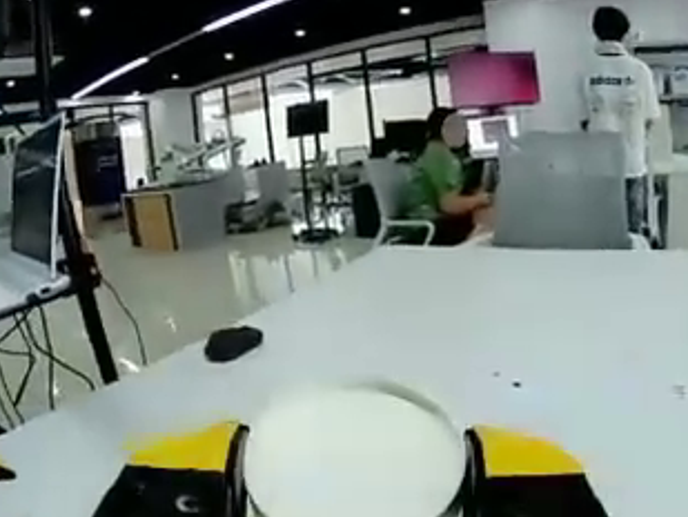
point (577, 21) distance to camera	3.943 metres
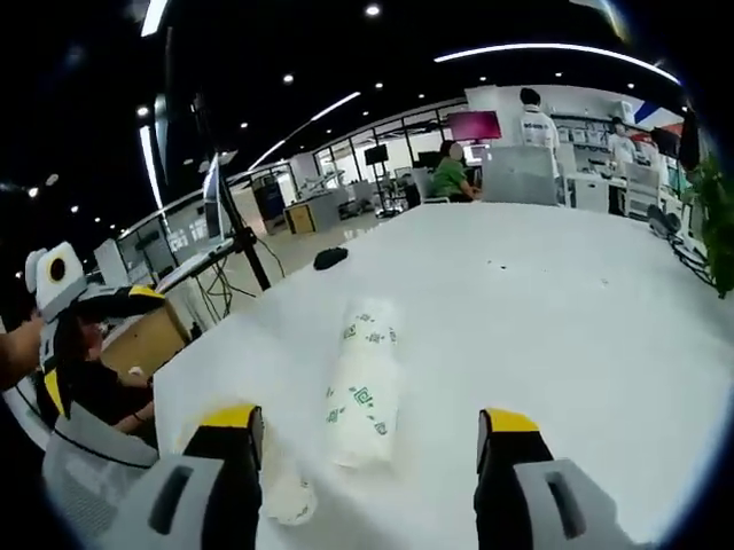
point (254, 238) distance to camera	0.722 metres
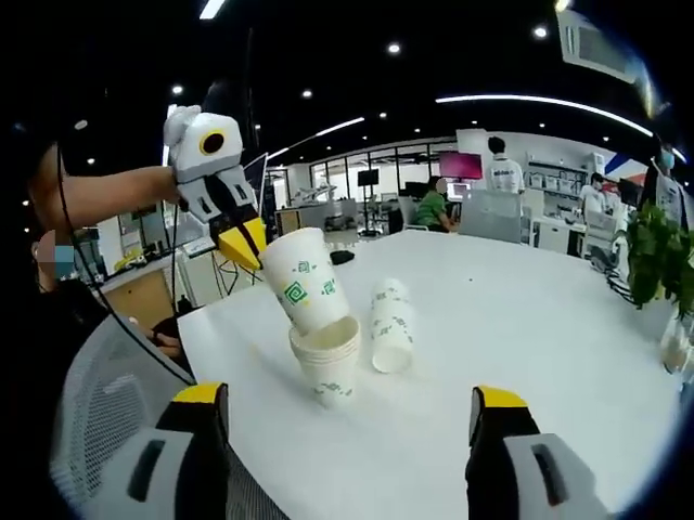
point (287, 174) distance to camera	5.305 metres
